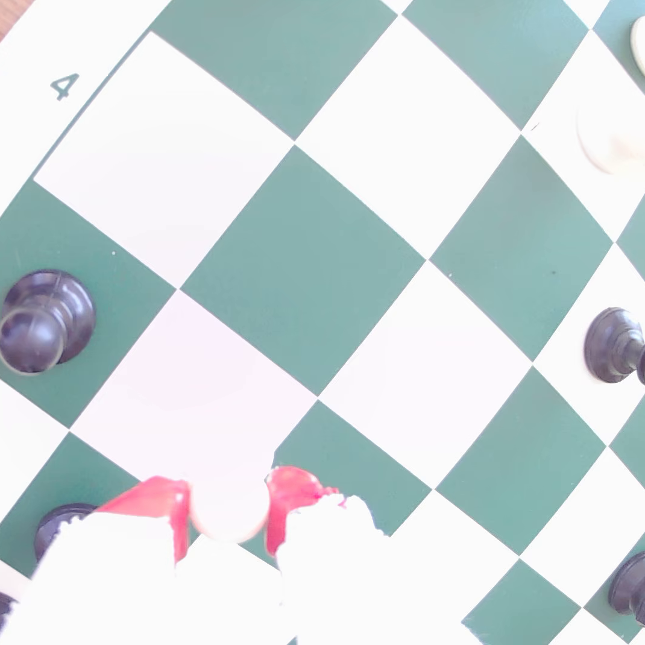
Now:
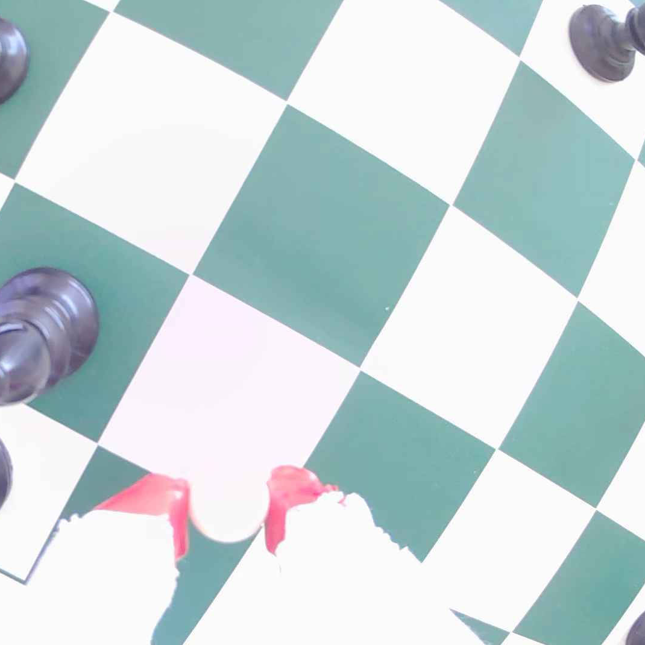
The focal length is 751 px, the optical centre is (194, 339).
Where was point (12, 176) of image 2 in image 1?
[69, 425]
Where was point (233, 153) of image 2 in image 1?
[265, 434]
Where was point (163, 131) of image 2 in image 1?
[207, 408]
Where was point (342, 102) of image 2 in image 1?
[368, 398]
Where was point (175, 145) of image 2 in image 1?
[216, 422]
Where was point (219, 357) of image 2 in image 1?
[223, 585]
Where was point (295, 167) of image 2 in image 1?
[315, 450]
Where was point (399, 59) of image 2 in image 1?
[427, 361]
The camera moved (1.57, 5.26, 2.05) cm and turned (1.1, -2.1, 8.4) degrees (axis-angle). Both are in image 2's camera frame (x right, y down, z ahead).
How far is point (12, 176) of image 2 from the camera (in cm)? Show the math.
Same point in image 1: (69, 425)
Lens distortion: too large to triangulate
Estimated depth ≈ 12.8 cm
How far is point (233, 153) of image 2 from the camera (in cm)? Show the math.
Same point in image 1: (265, 434)
Lens distortion: too large to triangulate
Estimated depth ≈ 12.9 cm
